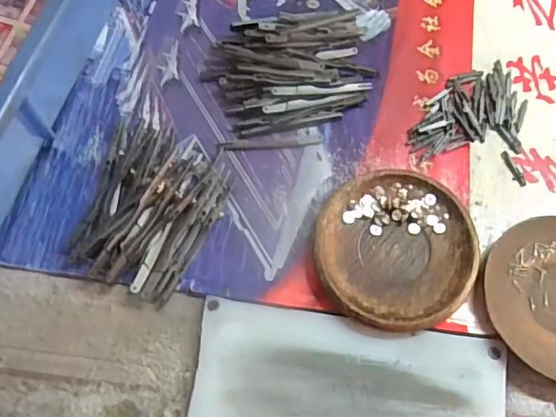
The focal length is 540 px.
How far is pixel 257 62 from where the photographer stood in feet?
1.402

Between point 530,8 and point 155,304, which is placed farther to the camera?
point 530,8

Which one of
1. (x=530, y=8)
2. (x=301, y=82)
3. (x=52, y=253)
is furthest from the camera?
(x=530, y=8)

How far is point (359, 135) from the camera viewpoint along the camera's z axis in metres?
0.422

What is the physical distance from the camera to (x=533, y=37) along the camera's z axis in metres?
0.460

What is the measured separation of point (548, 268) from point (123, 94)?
346 millimetres

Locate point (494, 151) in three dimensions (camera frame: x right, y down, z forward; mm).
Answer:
(169, -44, 414)

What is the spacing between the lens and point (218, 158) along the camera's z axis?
40.7cm

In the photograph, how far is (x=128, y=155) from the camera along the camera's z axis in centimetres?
39.5

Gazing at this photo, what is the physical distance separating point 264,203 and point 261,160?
0.119 ft

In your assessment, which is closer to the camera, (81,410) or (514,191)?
(81,410)

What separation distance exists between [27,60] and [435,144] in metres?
0.292

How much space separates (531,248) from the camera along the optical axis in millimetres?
376

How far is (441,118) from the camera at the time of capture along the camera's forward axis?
0.423 metres

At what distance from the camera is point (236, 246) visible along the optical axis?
38.4 cm

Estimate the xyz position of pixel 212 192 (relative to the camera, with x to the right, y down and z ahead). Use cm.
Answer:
(-4.7, -1.1, 39.3)

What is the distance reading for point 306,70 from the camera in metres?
0.424

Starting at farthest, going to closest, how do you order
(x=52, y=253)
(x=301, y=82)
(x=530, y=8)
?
(x=530, y=8), (x=301, y=82), (x=52, y=253)

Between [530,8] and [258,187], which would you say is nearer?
[258,187]

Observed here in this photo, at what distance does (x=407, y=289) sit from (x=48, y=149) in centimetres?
28.1

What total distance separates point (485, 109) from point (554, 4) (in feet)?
0.469

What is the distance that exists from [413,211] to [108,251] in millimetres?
214

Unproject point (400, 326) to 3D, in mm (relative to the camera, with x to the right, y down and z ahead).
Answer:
(79, 76, 347)
